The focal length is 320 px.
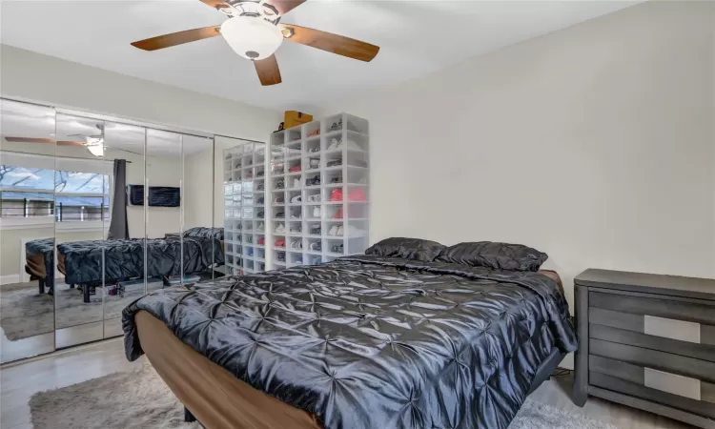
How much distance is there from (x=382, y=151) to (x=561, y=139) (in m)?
1.72

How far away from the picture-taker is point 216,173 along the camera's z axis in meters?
3.98

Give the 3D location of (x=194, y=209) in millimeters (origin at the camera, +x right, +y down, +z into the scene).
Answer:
(-1933, -62, 3816)

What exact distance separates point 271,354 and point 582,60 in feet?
9.21

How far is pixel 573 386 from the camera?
6.63 ft

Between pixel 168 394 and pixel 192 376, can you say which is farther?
pixel 168 394

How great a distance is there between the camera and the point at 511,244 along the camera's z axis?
2.52 meters

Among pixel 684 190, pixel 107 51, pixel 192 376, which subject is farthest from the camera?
pixel 107 51

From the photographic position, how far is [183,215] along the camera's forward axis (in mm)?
3732

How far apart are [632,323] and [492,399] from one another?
1111 millimetres

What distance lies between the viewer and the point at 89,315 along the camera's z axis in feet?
10.1

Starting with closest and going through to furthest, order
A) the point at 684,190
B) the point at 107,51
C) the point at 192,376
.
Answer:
the point at 192,376 → the point at 684,190 → the point at 107,51

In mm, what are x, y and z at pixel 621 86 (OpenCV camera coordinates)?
(1798, -874, 2201)

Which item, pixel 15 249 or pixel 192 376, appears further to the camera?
pixel 15 249

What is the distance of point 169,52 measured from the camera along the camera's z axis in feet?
8.91

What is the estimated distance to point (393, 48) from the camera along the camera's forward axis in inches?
106

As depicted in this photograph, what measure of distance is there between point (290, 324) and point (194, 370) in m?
0.49

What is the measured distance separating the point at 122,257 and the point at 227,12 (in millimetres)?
2760

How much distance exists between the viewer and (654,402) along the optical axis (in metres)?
1.70

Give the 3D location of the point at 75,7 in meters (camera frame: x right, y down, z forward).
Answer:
(-1.87, -1.38, 2.14)

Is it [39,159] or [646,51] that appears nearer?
[646,51]

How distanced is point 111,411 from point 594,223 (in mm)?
3307

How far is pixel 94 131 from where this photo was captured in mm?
3074
